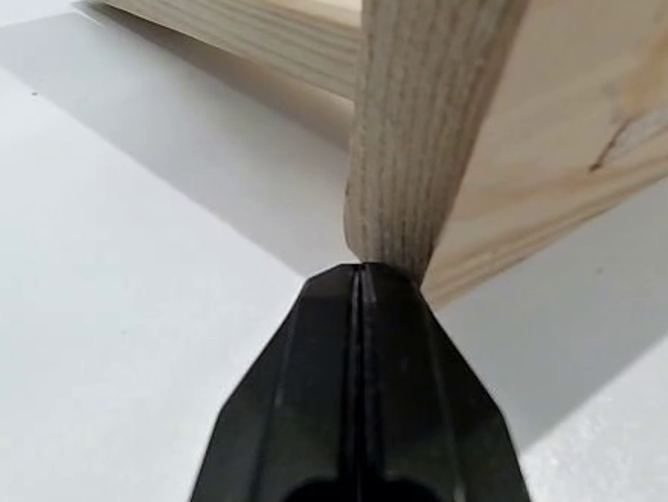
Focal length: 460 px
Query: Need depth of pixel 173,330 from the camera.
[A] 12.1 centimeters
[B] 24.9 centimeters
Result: [A] 12.1 centimeters
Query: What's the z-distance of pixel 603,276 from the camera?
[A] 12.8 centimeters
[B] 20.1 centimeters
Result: [A] 12.8 centimeters
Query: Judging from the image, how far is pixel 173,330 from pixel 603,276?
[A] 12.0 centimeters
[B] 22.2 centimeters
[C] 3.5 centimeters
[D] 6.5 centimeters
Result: [A] 12.0 centimeters
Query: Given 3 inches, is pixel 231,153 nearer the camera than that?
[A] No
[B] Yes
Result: [A] No
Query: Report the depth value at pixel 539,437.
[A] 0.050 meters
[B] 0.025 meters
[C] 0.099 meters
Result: [C] 0.099 meters
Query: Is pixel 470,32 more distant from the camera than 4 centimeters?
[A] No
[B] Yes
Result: [B] Yes
